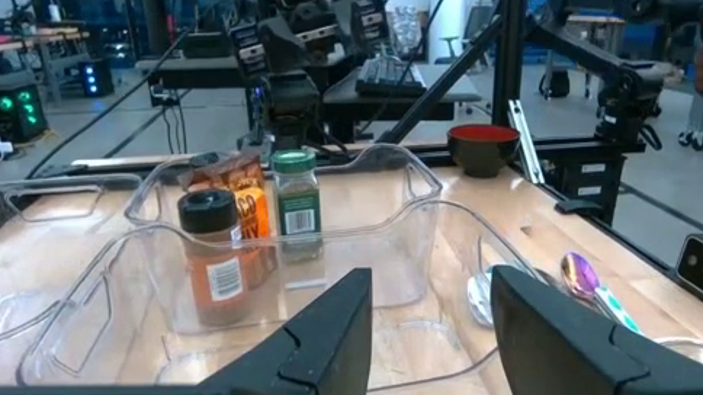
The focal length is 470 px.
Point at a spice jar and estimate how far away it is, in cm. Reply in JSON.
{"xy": [208, 208], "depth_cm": 36.2}
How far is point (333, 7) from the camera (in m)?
0.559
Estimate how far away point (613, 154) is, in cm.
84.5
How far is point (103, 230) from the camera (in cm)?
58.6
